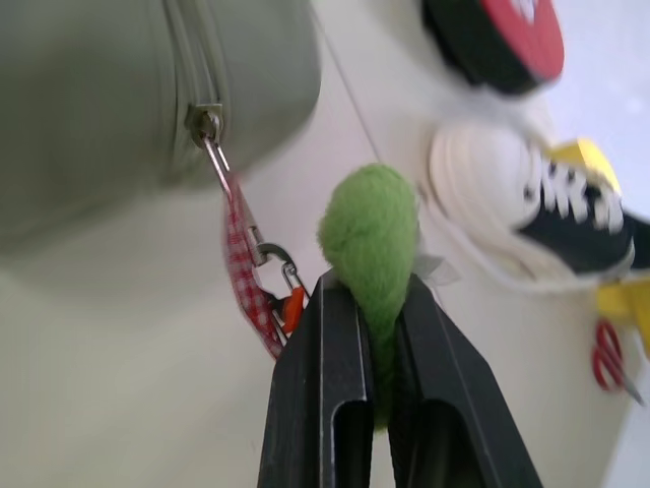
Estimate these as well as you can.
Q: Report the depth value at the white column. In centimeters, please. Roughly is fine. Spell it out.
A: Not in the image.
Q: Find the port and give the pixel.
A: No port visible.
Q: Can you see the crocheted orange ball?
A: No.
